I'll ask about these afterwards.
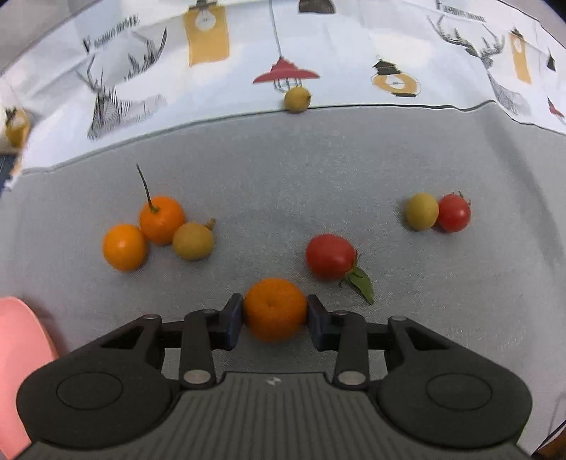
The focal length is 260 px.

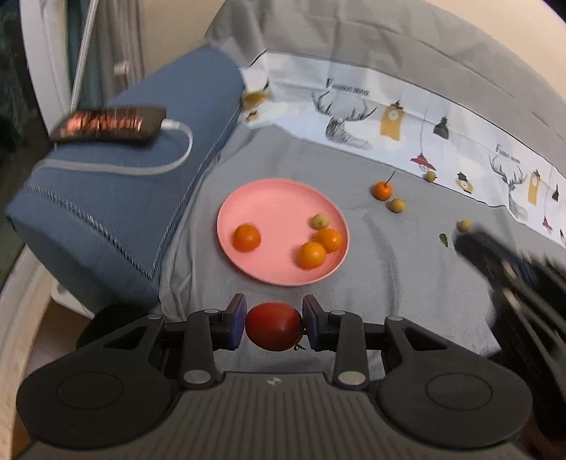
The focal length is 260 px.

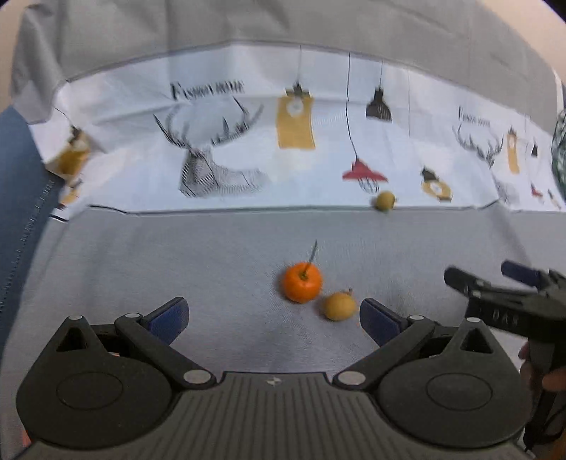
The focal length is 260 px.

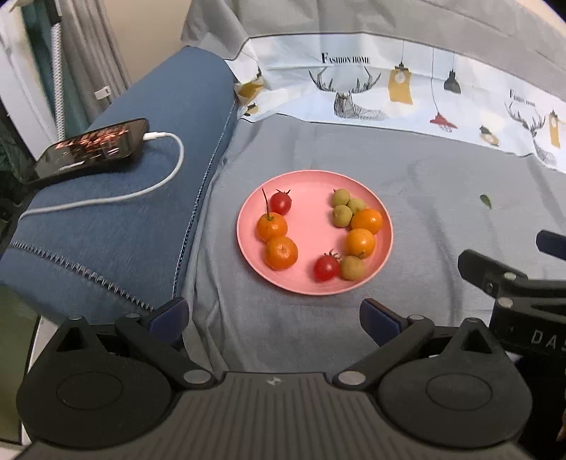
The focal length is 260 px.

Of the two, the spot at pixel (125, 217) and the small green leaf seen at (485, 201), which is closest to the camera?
the spot at pixel (125, 217)
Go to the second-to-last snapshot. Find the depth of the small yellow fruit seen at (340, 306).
23.7 cm
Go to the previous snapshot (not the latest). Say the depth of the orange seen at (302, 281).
24.8 cm
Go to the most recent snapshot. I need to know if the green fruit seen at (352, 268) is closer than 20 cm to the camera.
no
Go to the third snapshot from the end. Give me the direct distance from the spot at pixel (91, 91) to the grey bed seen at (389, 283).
93.8 cm
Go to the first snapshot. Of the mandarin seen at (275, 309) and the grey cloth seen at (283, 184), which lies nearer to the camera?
the mandarin
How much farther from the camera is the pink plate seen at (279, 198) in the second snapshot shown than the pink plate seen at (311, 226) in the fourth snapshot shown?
9.9 cm
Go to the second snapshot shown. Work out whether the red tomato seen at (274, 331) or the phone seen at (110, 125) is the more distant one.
the phone
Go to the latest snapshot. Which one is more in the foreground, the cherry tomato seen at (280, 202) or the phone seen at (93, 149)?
the phone
